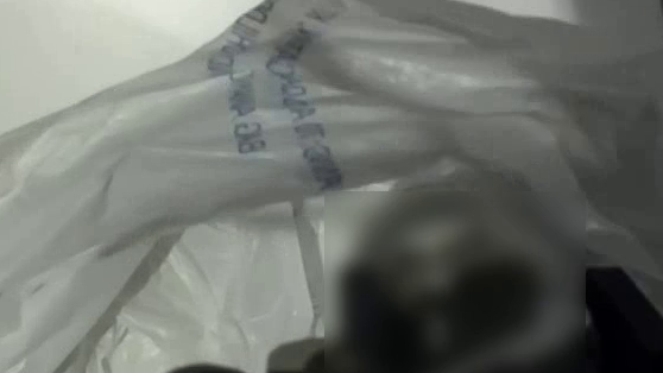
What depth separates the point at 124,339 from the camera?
0.871 ft

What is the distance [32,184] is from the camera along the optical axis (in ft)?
0.645

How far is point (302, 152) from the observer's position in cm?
18.4

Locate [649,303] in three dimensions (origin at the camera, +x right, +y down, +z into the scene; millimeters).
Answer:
(54, 20, 149)

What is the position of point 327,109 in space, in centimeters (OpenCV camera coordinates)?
(-0.1, -1.6, 18.2)

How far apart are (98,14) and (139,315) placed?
8.9 centimetres

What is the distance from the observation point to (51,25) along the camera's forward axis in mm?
250

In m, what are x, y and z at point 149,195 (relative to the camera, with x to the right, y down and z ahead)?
(-0.040, 0.002, 0.191)

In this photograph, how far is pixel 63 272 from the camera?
0.211 metres

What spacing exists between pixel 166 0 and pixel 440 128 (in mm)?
100

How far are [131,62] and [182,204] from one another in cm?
7.7

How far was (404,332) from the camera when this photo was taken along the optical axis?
0.530 feet

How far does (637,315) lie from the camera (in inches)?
5.74

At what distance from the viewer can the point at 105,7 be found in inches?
9.76

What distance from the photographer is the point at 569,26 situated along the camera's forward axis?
0.244 meters
